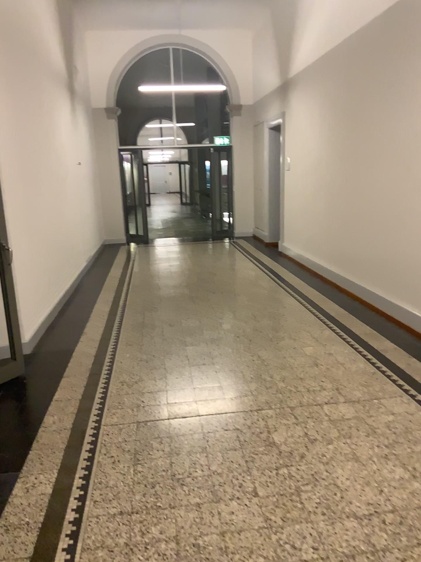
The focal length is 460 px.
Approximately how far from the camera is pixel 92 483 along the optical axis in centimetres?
237

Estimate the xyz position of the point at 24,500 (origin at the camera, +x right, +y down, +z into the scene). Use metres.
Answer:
(-0.89, 1.08, 2.23)

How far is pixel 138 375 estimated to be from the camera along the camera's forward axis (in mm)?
3609

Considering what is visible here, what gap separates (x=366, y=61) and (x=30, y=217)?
380 centimetres

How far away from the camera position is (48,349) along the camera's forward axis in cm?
421

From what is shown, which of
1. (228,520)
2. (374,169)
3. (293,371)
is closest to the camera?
(228,520)

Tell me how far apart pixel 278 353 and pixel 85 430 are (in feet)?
5.75

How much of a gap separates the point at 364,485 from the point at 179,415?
3.94 ft

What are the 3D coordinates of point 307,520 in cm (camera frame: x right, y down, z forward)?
(43, 109, 206)

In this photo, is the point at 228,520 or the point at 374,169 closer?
the point at 228,520

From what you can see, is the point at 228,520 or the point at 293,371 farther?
the point at 293,371

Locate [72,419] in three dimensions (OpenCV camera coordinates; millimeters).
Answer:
(-881, 926, 2982)

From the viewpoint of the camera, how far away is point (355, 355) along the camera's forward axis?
151 inches

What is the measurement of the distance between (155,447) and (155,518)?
1.82 feet

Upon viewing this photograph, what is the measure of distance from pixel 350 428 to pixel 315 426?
0.20 m

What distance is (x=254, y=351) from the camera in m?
4.00

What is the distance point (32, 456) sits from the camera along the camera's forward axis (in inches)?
102

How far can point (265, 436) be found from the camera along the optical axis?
8.93 feet

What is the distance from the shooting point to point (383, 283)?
188 inches

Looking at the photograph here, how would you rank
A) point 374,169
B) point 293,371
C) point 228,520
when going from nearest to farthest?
point 228,520, point 293,371, point 374,169

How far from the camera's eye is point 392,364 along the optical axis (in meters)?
3.62

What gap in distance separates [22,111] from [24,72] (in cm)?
44
